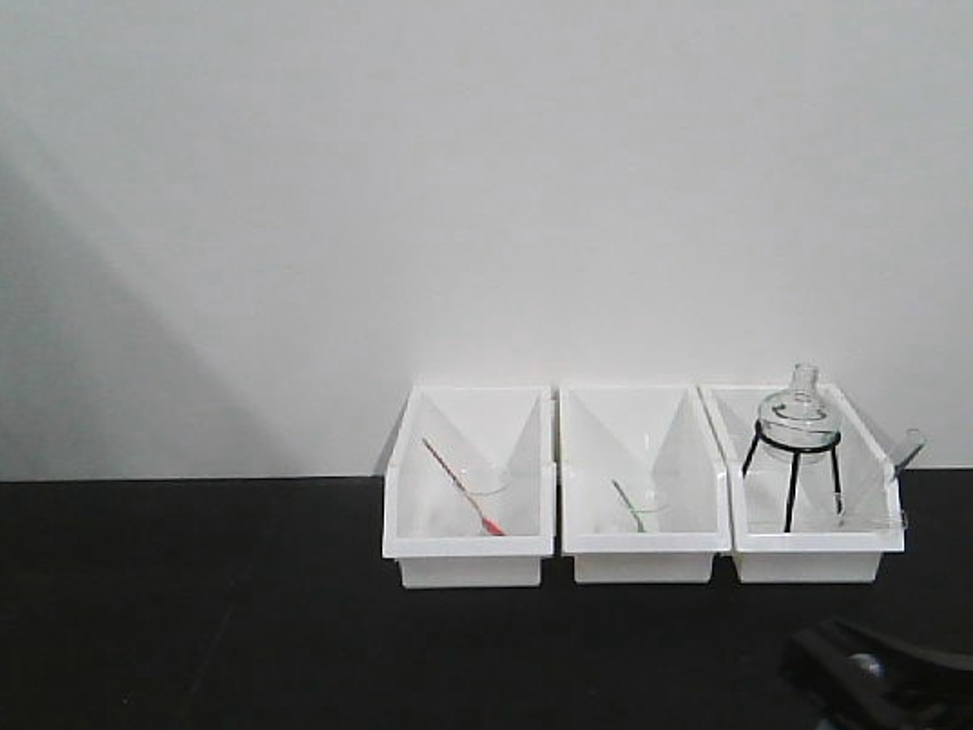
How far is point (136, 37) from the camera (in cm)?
83.8
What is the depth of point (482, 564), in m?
0.825
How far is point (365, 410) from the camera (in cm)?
99.9
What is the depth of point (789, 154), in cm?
89.9
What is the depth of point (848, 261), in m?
0.947
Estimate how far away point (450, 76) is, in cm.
85.9
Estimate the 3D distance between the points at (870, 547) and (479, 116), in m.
0.557
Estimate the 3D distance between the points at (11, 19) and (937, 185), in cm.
90.8
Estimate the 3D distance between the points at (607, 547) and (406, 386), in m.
0.313
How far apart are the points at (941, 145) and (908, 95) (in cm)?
6.3
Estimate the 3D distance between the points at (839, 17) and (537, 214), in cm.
34.5
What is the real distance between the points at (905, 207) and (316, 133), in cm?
60.7
